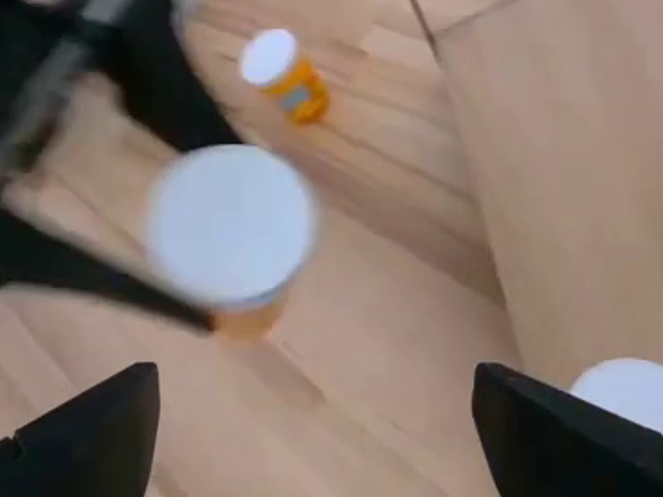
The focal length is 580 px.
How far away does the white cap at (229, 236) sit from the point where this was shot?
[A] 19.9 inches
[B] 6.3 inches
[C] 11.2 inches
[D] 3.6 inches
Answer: B
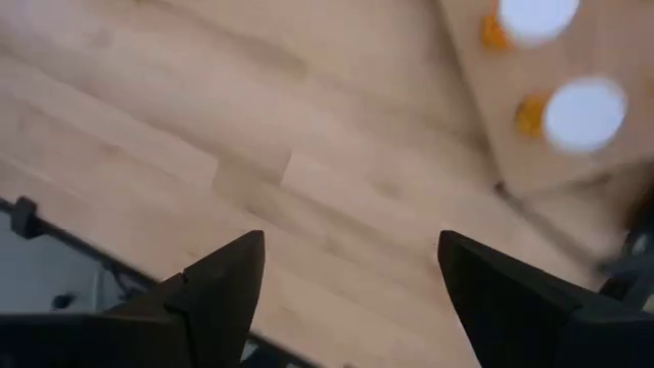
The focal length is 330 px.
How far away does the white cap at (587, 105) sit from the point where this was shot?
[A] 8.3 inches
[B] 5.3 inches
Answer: A
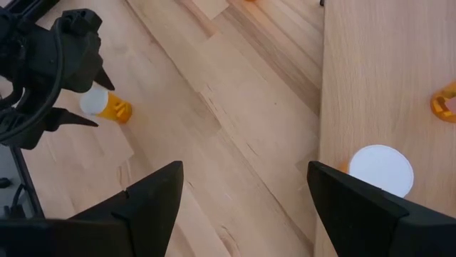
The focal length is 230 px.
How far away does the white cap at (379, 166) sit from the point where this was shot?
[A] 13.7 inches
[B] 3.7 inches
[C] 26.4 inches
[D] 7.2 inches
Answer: D
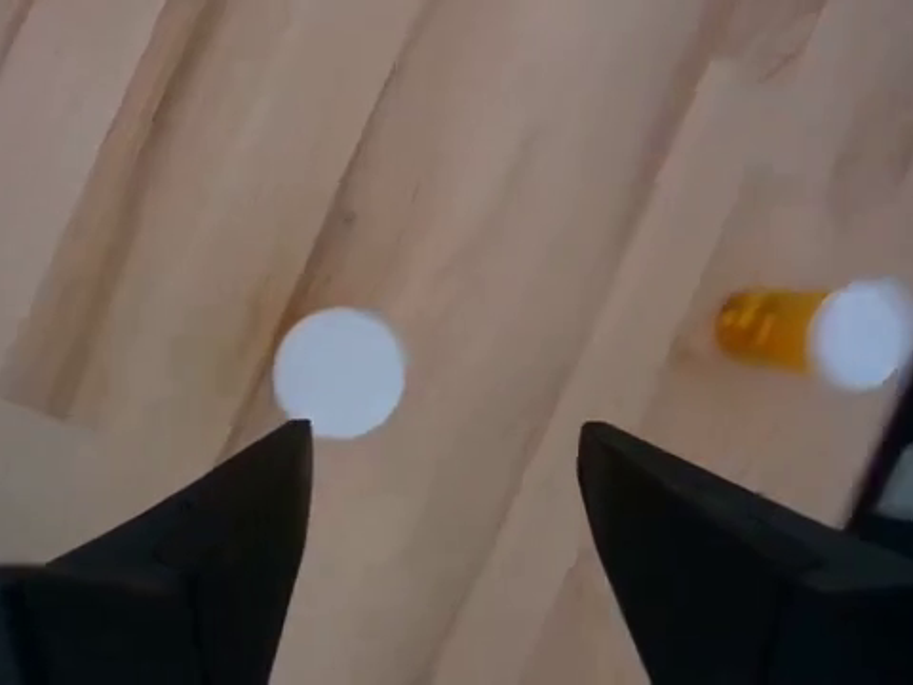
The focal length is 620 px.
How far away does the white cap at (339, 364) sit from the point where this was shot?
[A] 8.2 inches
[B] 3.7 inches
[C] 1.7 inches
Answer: A
